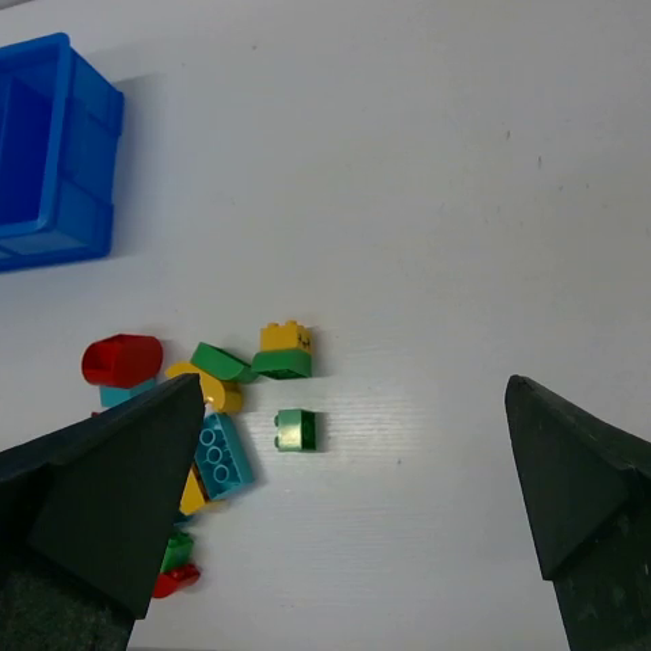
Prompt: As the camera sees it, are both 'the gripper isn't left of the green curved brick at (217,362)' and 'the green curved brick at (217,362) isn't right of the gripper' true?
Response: Yes

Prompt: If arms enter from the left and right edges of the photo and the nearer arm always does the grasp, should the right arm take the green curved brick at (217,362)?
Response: No

